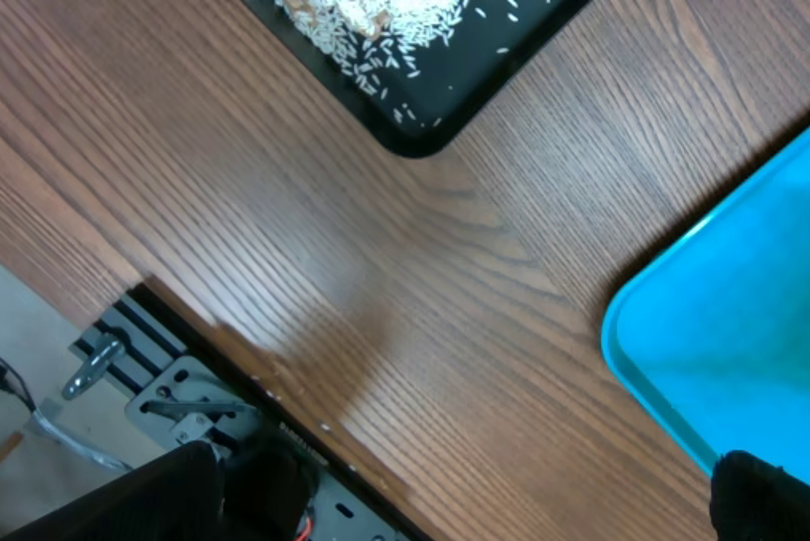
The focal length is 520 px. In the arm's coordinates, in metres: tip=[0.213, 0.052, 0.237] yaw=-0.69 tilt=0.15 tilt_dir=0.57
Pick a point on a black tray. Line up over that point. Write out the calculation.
Black tray: at (464, 71)
Going straight down, the gripper lands at: (452, 219)
Offset right in the image ≈ 0.008 m
Offset up in the image ≈ 0.089 m
Image right, in the arm's axes = (cos(yaw), sin(yaw)) = (cos(-0.69), sin(-0.69)) = (0.771, -0.637)
Image up, in the arm's axes = (-sin(yaw), cos(yaw)) = (0.637, 0.771)
Move = offset right × image right + offset up × image up = 0.008 × (0.771, -0.637) + 0.089 × (0.637, 0.771) = (0.063, 0.064) m
New position = tip + move = (0.213, 0.052) + (0.063, 0.064) = (0.276, 0.116) m
Distance to move = √(0.063² + 0.064²) = 0.090 m
Already lined up (within 0.02 m)? 0.090 ≥ 0.02, so no
